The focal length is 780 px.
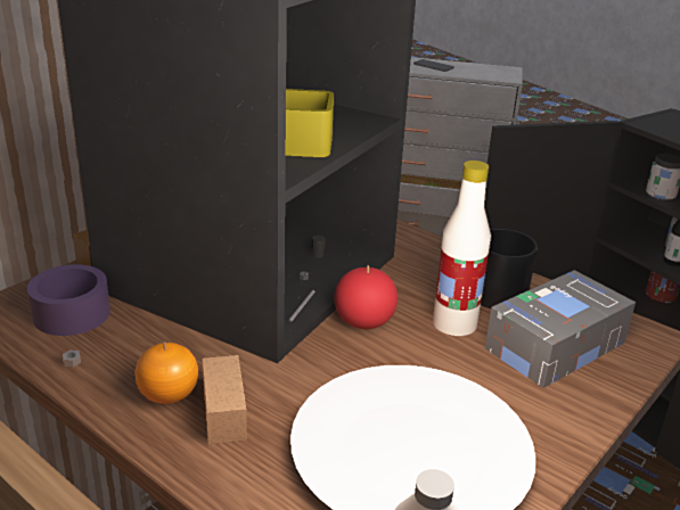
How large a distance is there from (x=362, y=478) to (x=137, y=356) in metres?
0.34

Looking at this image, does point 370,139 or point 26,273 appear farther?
point 26,273

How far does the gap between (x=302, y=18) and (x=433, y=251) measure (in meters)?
0.41

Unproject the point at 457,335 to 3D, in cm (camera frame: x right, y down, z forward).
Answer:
(15.5, 10.6, 102.9)

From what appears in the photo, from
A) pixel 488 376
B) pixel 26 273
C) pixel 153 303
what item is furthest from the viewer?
pixel 26 273

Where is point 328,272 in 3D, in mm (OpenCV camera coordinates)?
(-17, 26, 1130)

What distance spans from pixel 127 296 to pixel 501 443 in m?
0.53

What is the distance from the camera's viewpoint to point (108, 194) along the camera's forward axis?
3.248 ft

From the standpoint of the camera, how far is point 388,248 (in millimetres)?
1189

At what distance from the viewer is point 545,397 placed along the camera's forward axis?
926 mm

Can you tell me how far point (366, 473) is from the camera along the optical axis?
80.3 centimetres

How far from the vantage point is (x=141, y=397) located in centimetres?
89.6

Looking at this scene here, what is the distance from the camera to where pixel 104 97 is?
0.92 m

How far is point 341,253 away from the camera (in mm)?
1181

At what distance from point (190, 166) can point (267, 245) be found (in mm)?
127

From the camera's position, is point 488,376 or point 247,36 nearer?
point 247,36

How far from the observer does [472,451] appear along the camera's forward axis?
836 millimetres
